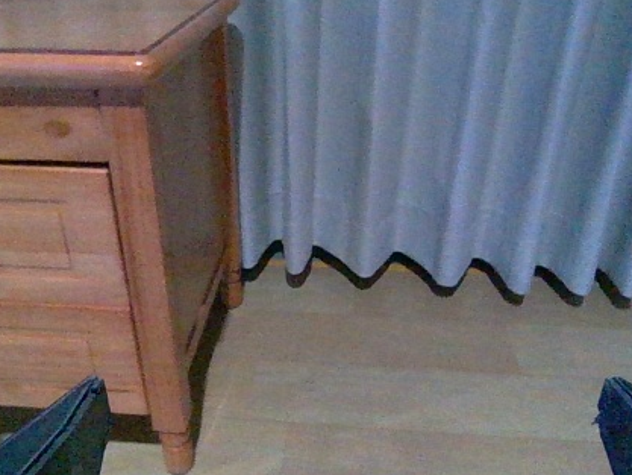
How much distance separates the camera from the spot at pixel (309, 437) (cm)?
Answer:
78.0
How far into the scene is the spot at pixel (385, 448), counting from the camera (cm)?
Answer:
76.7
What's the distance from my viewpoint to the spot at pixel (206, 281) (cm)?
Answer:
74.6
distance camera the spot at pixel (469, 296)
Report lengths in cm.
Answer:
107.8
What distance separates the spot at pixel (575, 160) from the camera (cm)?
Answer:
96.5
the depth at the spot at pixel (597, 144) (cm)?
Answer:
94.0
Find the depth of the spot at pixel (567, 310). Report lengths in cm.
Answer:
104.3
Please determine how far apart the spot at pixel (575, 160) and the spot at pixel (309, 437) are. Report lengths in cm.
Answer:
59.6
